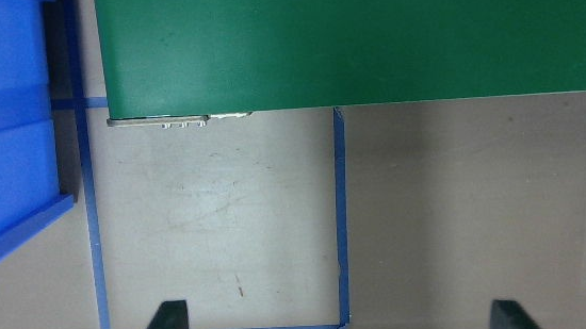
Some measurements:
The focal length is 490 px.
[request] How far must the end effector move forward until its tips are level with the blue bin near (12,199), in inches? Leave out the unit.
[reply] 8.9
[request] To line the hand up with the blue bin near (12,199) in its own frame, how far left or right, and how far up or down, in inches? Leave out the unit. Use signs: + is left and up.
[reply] (9.6, -0.8)
